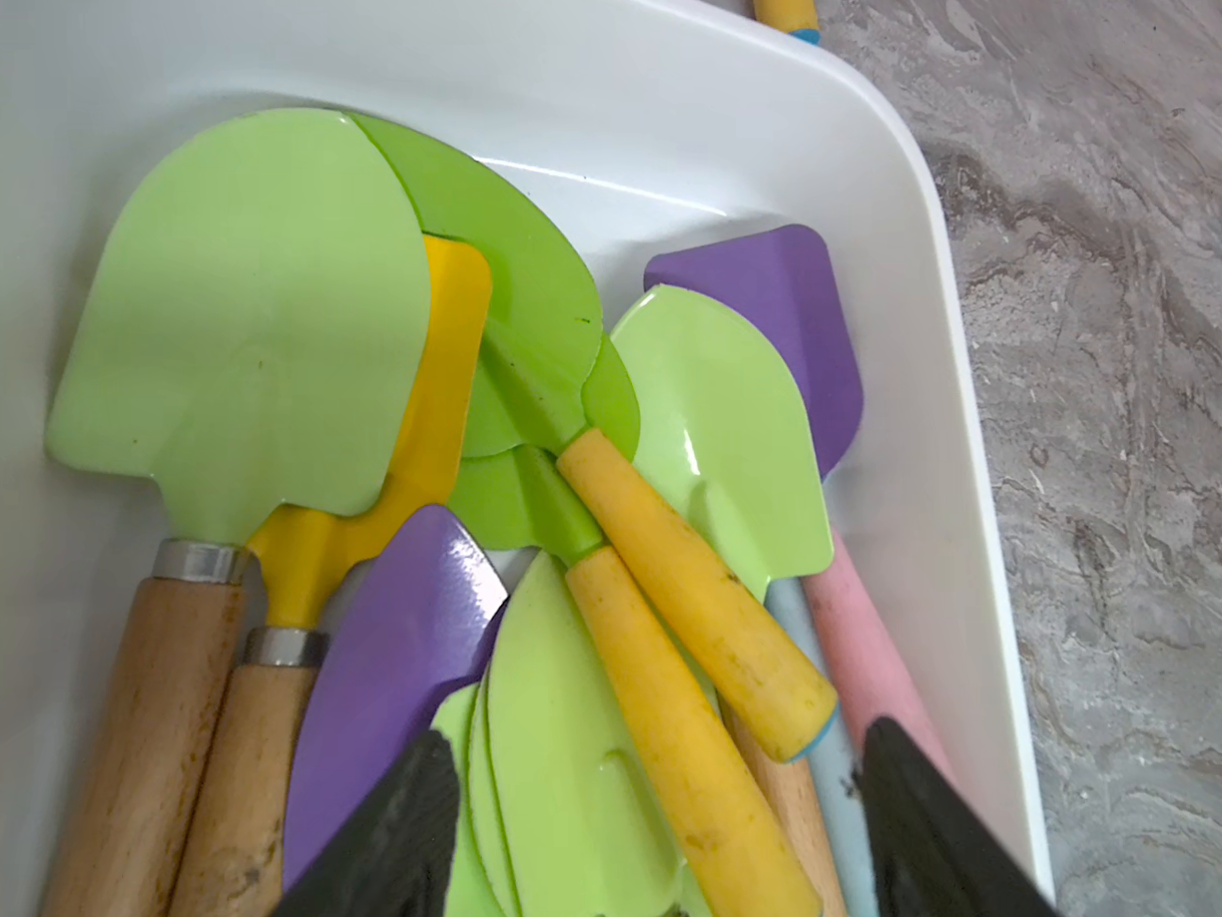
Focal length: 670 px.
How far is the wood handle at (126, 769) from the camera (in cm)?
13.2
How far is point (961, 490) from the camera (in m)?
0.206
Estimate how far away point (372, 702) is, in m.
0.160
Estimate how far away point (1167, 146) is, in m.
0.467
